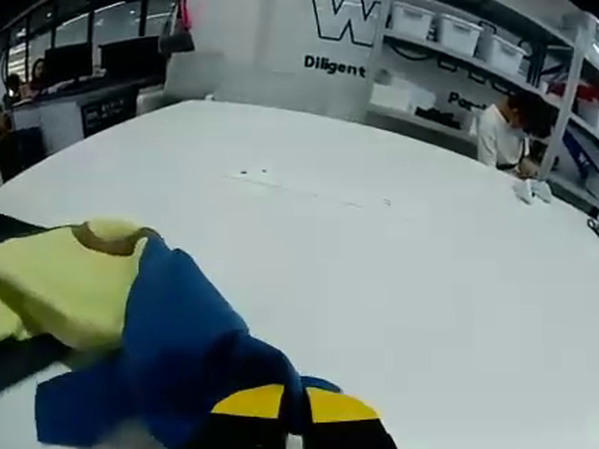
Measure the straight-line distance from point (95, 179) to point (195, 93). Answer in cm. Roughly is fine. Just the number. 195
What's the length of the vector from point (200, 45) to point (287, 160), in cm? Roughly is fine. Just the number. 221
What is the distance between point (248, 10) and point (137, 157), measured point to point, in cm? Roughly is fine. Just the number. 214
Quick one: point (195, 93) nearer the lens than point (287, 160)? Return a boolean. False
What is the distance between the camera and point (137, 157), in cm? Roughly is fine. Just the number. 48
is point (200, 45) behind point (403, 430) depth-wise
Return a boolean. True
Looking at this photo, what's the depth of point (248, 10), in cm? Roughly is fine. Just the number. 189
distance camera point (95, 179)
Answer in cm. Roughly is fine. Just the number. 39
